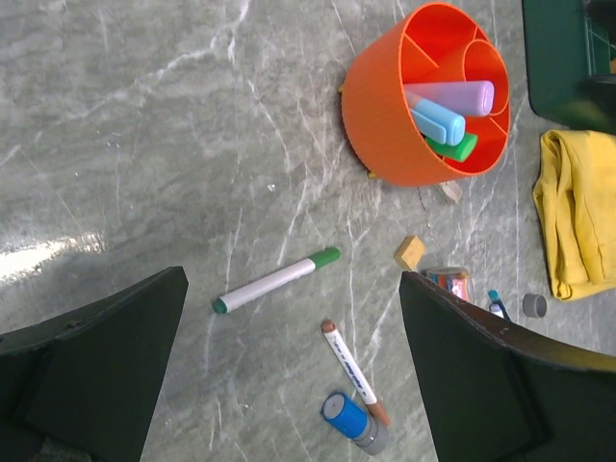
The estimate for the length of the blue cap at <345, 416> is 1.6 in.
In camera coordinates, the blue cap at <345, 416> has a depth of 12.4 in.
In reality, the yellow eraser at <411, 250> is 1.0 in wide.
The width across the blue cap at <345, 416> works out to 1.0 in.
